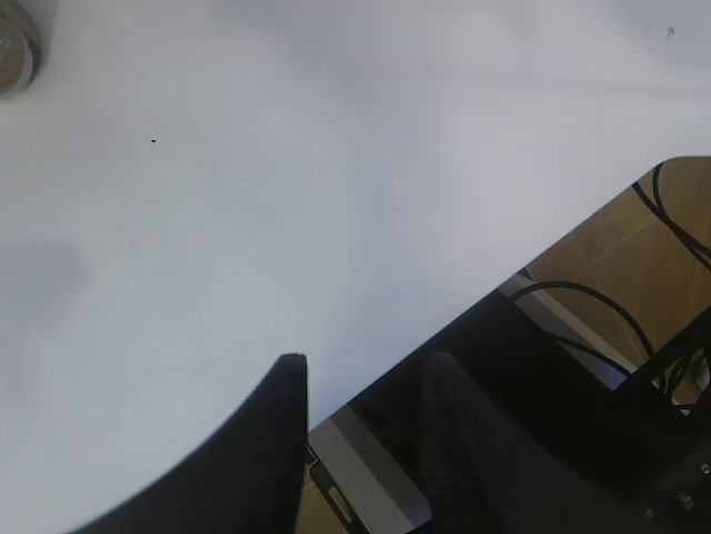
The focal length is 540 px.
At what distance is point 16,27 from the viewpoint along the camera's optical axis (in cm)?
25.3

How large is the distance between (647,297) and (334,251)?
127.8cm

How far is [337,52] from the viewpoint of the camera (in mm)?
328

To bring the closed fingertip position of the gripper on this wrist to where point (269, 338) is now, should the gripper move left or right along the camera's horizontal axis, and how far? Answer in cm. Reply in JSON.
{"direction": "left", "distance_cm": 5.5}

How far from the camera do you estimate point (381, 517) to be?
0.666m

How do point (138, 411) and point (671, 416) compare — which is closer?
point (138, 411)

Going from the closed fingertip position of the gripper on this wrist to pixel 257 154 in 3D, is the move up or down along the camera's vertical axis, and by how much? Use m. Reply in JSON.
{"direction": "up", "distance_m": 0.087}

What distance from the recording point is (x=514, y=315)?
0.664 metres

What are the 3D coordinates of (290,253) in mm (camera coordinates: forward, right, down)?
(330, -40, 3)

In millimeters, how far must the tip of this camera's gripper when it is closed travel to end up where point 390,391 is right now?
564

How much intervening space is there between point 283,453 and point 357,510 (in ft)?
2.272

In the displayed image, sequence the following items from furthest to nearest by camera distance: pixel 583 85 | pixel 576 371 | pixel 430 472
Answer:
pixel 576 371 > pixel 583 85 > pixel 430 472

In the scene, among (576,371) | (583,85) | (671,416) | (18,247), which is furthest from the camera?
(576,371)

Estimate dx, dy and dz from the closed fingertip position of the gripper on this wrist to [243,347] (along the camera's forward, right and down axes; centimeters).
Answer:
(20.8, -7.0, 2.8)

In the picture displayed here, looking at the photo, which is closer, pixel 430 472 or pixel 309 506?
pixel 430 472

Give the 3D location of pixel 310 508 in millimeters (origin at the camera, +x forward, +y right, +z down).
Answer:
(1134, -94, 536)

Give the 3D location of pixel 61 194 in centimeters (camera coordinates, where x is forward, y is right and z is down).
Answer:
(30.0, -16.0, -2.9)

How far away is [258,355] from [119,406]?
0.268 feet

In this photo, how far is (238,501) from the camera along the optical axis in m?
0.068

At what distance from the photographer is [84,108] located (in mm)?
299

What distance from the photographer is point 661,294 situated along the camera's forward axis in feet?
4.535

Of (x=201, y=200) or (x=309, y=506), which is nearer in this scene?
(x=201, y=200)

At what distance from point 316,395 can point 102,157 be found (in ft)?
0.609

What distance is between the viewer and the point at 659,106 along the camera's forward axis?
381 millimetres

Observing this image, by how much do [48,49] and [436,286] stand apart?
0.849ft

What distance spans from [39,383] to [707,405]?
0.477 metres

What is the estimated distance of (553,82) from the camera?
36.1 centimetres
